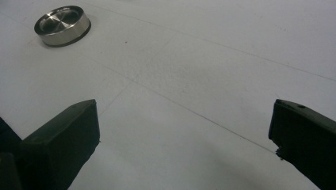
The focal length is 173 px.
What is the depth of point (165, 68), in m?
0.191
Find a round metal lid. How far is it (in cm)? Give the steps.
Location: (62, 25)
Endpoints: (41, 38), (85, 14)
Apparent size = sqrt((85 - 41)^2 + (38 - 14)^2) = 50 px
Actual size ≈ 6.6 cm
Depth = focal length * actual size / apparent size = 173 * 6.6 / 50 = 22.8 cm
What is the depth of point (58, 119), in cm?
6.8
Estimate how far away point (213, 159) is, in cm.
13.4
